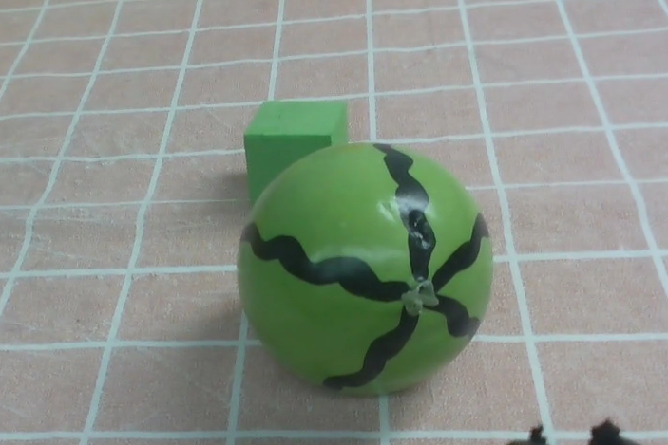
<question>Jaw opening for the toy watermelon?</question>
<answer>2.9 inches</answer>
